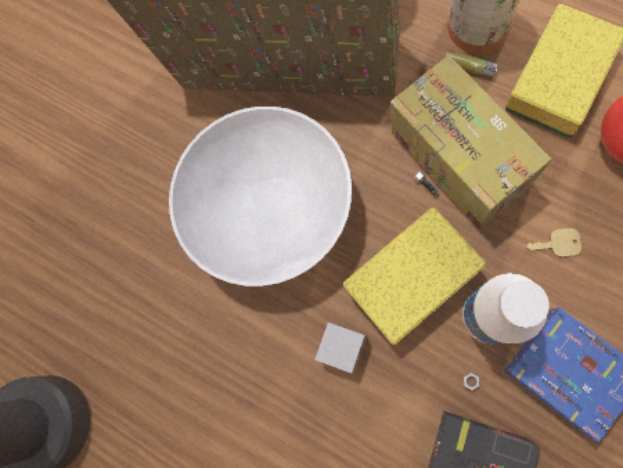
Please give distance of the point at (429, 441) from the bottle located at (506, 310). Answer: 17.9 cm
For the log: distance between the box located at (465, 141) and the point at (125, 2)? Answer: 29.1 cm
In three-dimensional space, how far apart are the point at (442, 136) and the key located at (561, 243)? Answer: 15.0 cm
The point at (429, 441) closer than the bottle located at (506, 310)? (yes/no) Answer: No
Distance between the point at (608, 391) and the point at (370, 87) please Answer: 34.0 cm
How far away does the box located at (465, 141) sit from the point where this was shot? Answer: 42.6 cm
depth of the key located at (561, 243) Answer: 46.0 cm
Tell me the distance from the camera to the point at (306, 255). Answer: 48.0 cm
